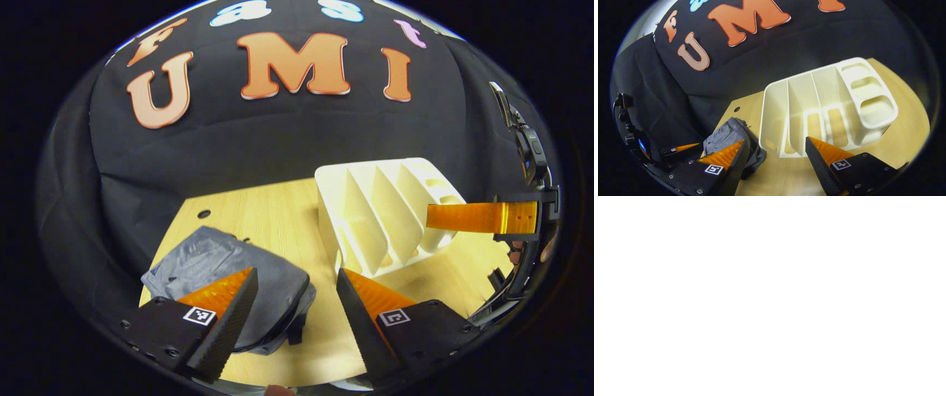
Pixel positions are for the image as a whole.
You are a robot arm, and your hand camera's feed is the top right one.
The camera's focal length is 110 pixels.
The camera is separated from the spot at pixel [779, 119] by 410 mm.
Of the spot at pixel [791, 64] and the bookshelf at [826, 106], the camera is closer to the bookshelf at [826, 106].
In this image, the depth of the spot at pixel [801, 92] is roughly 361 mm.
The distance from the camera to the spot at pixel [783, 124] is 424 mm.
Relative to the camera, the spot at pixel [803, 13] sits at a depth of 329 mm.
The camera's distance to the spot at pixel [847, 133] comes out to 259 mm.
The distance from the camera to the spot at pixel [706, 41] is 484 mm.
